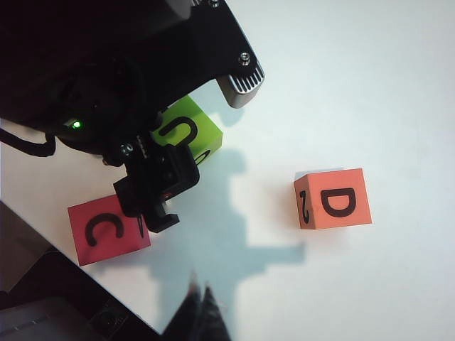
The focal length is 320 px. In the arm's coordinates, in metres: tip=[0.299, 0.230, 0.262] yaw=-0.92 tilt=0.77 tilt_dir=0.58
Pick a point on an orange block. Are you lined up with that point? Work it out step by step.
Orange block: at (332, 200)
Spot straight below the gripper: (209, 256)
Error right in the picture ≈ 0.108 m
Error up in the picture ≈ 0.052 m
Picture right, in the arm's axes = (cos(yaw), sin(yaw)) = (cos(-0.92), sin(-0.92)) = (0.606, -0.796)
Picture up, in the arm's axes = (-sin(yaw), cos(yaw)) = (0.796, 0.606)
Move = error right * picture right + error up * picture up = 0.108 * (0.606, -0.796) + 0.052 * (0.796, 0.606) = (0.107, -0.054) m
Target = tip + move = (0.299, 0.230) + (0.107, -0.054) = (0.406, 0.176) m
Distance to move = sqrt(0.107^2 + (-0.054)^2) = 0.120 m
Lined up (within 0.02 m)? 0.120 >= 0.02, so no
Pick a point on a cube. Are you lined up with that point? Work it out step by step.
Cube: at (104, 234)
Spot straight below the gripper: (209, 256)
Error right in the picture ≈ -0.089 m
Error up in the picture ≈ 0.019 m
Picture right, in the arm's axes = (cos(yaw), sin(yaw)) = (cos(-0.92), sin(-0.92)) = (0.606, -0.796)
Picture up, in the arm's axes = (-sin(yaw), cos(yaw)) = (0.796, 0.606)
Move = error right * picture right + error up * picture up = -0.089 * (0.606, -0.796) + 0.019 * (0.796, 0.606) = (-0.039, 0.082) m
Target = tip + move = (0.299, 0.230) + (-0.039, 0.082) = (0.260, 0.312) m
Distance to move = sqrt((-0.039)^2 + 0.082^2) = 0.091 m
Lined up (within 0.02 m)? 0.091 >= 0.02, so no
